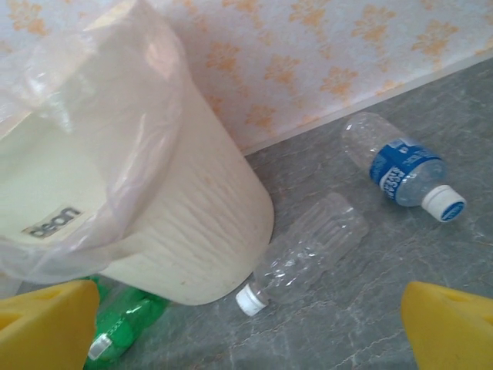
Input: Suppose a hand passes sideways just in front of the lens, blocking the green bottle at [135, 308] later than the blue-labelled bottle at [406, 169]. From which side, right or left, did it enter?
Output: right
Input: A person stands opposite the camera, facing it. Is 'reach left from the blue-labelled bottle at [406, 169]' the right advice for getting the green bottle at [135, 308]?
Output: no
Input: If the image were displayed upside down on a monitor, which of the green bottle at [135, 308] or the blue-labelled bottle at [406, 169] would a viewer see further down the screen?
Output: the blue-labelled bottle
